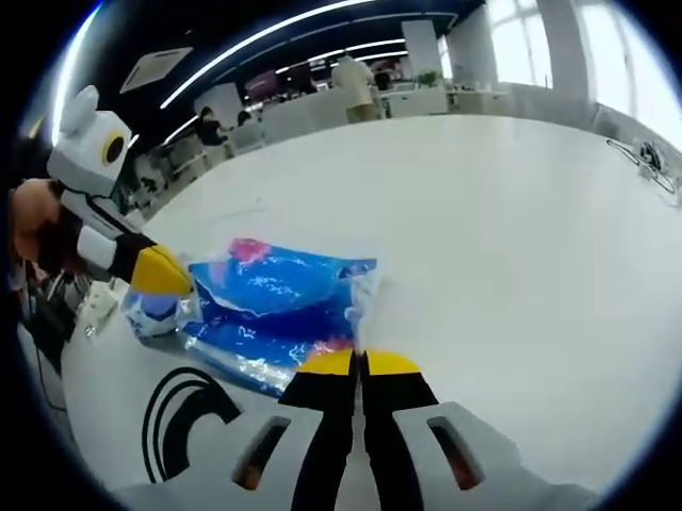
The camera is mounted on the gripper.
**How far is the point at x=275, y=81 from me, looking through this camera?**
The point at x=275, y=81 sits about 251.4 centimeters away.

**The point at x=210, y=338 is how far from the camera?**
I'd estimate 13.2 centimeters.

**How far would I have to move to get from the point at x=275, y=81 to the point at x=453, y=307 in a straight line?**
That's roughly 367.2 centimeters.

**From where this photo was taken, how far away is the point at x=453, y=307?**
Its depth is about 13.2 centimeters.

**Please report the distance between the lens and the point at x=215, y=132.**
I'd estimate 272.2 centimeters.

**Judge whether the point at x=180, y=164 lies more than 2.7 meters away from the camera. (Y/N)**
Y

